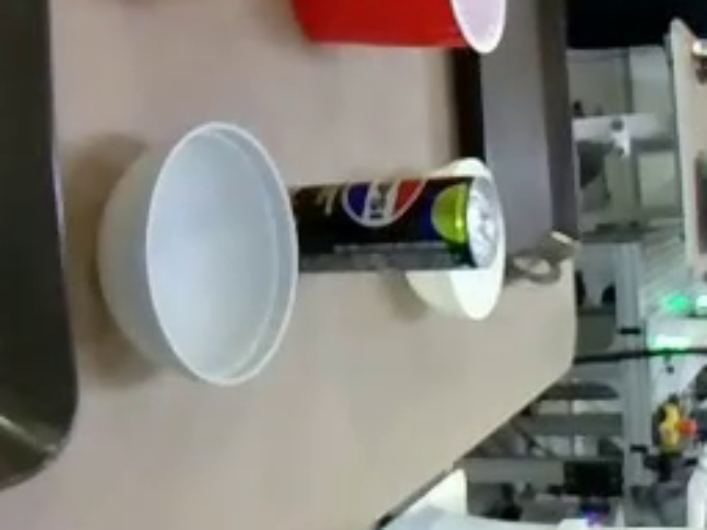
farther from camera: the spot at pixel 633,374 or the spot at pixel 12,183?

The spot at pixel 633,374

Tell me how far it is between the spot at pixel 106,277 and the spot at pixel 633,374.

Roughly 2.106 m

Which of the spot at pixel 106,277 and the spot at pixel 357,139 is at the front, depth-wise?

The spot at pixel 106,277

does the spot at pixel 48,506 sit closer to the lens than the spot at pixel 150,517 does
True or false?

True

Tell me if the spot at pixel 103,487 is beyond 0.8 m from the camera. True or false?

False

Calculate the distance from the spot at pixel 12,183 to the spot at pixel 150,517.

Roughly 0.177 m

